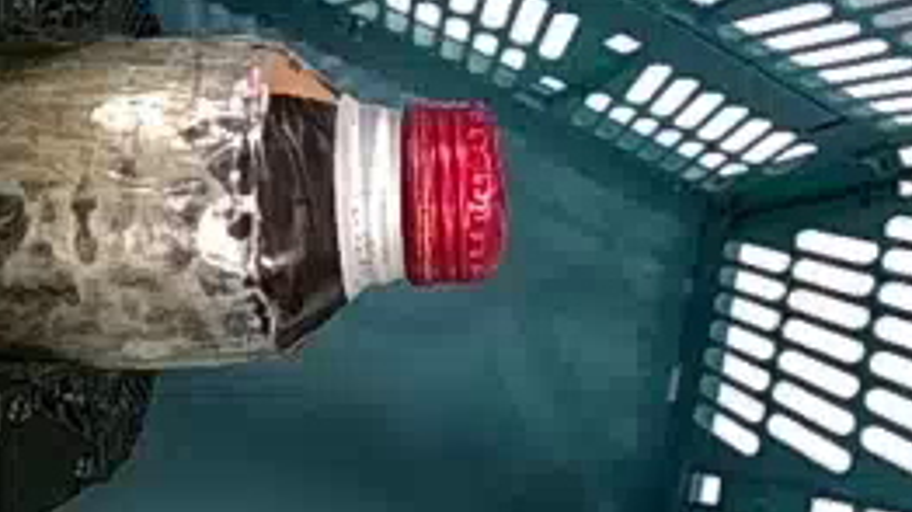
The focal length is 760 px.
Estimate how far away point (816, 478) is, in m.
0.281
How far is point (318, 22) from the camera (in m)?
0.320
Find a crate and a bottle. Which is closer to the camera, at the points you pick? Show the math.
Crate: at (527, 433), depth ≈ 33.8 cm
Bottle: at (109, 200), depth ≈ 13.5 cm
Depths: 13.5 < 33.8
Answer: bottle
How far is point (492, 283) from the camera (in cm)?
34.2
